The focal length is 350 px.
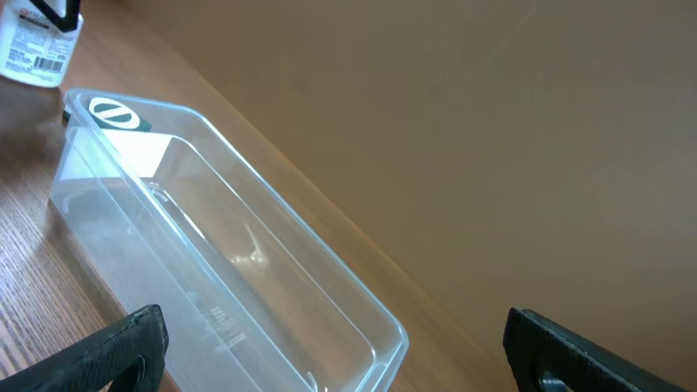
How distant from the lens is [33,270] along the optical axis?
246 mm

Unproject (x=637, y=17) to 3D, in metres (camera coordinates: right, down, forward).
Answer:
(0.369, -0.223, 0.442)

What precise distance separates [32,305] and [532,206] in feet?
1.910

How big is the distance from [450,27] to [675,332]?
542 millimetres

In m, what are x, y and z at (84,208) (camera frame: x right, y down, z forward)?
(-0.211, 0.011, 0.283)

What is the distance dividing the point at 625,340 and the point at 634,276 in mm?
100

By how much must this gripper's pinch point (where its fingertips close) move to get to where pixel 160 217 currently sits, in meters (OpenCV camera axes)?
(-0.119, -0.020, 0.132)

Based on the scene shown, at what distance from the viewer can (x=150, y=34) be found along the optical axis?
78.6 centimetres

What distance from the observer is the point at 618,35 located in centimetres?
45.3

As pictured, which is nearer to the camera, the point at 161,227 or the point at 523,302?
the point at 161,227

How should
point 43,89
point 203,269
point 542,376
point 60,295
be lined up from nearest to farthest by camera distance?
point 542,376 → point 203,269 → point 60,295 → point 43,89

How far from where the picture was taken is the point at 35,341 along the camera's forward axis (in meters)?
0.215

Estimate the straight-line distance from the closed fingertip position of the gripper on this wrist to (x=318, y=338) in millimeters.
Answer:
299

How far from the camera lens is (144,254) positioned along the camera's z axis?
25.5 cm

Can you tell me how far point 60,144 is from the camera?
14.01 inches

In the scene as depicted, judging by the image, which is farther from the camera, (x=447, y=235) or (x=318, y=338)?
(x=447, y=235)

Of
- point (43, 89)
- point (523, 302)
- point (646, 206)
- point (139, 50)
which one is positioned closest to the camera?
point (43, 89)

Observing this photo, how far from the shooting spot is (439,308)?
603mm

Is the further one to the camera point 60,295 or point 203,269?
point 60,295

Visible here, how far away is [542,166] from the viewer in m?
0.521

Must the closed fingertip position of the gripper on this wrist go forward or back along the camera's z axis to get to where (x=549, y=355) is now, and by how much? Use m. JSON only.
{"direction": "back", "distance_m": 0.017}

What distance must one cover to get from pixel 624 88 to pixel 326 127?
1.496 ft

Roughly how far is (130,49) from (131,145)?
44.8 centimetres

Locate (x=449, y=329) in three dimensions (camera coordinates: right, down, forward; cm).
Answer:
(16.8, 21.8, 56.9)

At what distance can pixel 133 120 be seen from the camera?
0.313 meters

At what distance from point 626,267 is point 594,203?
10.2cm

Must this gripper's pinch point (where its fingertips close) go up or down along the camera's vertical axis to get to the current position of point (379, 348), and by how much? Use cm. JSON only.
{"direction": "down", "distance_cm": 9.2}
